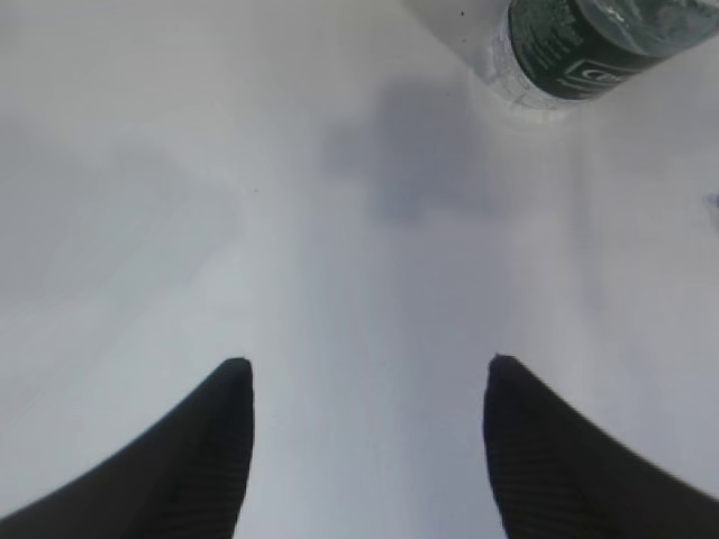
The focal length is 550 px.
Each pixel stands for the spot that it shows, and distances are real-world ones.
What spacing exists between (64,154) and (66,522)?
0.210 m

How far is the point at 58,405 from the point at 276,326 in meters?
0.097

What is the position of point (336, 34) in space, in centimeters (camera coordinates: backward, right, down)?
(-24.9, -1.0, -9.8)

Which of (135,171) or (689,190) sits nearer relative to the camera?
(135,171)

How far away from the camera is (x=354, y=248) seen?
0.818ft

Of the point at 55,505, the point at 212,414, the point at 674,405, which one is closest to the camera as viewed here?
the point at 55,505

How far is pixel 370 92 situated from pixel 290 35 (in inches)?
1.70

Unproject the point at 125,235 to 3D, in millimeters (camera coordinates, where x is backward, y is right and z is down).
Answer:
(-240, -101, -7)

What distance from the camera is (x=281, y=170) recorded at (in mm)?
246

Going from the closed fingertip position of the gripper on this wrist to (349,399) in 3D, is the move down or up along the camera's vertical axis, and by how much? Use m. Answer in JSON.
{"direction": "down", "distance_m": 0.035}

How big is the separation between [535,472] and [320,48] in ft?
0.681

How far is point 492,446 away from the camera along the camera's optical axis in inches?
4.48

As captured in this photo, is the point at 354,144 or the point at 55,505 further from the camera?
the point at 354,144

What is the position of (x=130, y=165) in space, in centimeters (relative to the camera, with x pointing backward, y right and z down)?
(-24.0, -9.9, -3.7)

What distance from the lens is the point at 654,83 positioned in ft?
0.864

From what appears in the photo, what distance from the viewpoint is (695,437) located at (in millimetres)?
264

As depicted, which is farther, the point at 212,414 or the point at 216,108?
the point at 216,108

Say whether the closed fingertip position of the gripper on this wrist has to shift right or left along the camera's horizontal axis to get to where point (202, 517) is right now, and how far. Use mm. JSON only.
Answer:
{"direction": "left", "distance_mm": 27}

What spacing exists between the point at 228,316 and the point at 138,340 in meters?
0.039

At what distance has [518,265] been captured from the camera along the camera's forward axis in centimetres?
25.6

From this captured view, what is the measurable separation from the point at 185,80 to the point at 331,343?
13.2cm

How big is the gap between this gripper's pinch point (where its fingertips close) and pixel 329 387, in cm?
13.2

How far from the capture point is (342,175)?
0.817 feet

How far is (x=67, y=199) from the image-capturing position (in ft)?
0.781

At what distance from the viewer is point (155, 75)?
0.242 m

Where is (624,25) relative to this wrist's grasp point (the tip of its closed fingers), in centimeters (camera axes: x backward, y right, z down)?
(-5.0, 7.9, -10.1)

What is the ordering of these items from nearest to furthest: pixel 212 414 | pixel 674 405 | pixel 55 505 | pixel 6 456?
pixel 55 505, pixel 212 414, pixel 6 456, pixel 674 405
